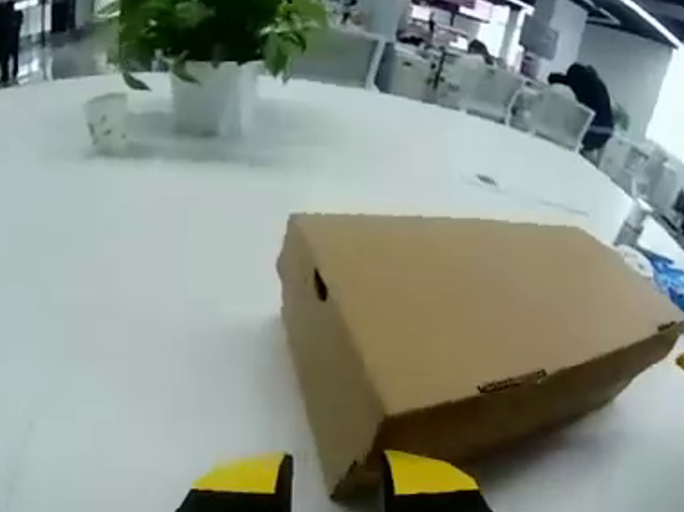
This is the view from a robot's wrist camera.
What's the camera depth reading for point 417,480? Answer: Around 3.3 inches.
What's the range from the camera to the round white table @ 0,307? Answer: Around 8.9 inches.
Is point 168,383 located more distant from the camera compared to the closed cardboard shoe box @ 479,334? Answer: Yes.
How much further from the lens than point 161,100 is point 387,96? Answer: Around 14.2 inches.
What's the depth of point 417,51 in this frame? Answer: Around 124.6 inches.
